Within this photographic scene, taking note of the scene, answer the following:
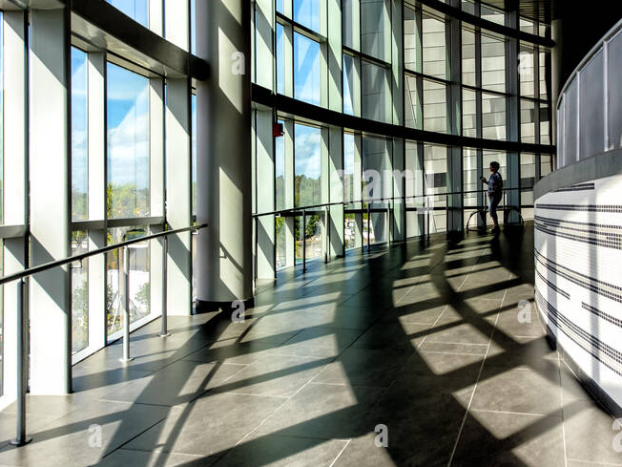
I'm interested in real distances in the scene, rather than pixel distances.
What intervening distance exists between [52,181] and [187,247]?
3358 millimetres

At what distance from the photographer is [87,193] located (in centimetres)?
705

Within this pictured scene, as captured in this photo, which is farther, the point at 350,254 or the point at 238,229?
the point at 350,254

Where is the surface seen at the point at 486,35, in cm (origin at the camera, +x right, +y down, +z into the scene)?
(587, -659, 2109)

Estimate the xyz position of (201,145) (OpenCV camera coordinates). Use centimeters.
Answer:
(-143, -118, 890)

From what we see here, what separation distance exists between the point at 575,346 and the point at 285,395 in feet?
8.24

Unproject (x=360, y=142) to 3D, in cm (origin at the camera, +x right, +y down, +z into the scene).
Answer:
(124, -221, 1578)

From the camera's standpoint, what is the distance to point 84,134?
7.06 meters

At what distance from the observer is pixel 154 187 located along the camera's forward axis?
8.70 metres

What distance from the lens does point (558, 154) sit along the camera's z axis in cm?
793

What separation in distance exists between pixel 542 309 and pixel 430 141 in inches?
432

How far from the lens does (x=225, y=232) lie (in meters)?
8.95

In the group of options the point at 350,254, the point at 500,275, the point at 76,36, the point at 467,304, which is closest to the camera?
the point at 76,36

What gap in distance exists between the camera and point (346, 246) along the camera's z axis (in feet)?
50.8

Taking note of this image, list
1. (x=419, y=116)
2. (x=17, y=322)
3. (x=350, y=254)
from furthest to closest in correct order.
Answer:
1. (x=419, y=116)
2. (x=350, y=254)
3. (x=17, y=322)

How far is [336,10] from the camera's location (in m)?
14.4

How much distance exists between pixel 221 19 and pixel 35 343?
500 cm

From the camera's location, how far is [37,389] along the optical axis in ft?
18.3

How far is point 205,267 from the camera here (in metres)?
8.92

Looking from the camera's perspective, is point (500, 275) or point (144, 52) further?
point (500, 275)

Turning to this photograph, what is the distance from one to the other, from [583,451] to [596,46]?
3521mm

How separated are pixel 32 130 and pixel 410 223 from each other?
14339mm

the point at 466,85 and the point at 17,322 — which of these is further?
the point at 466,85
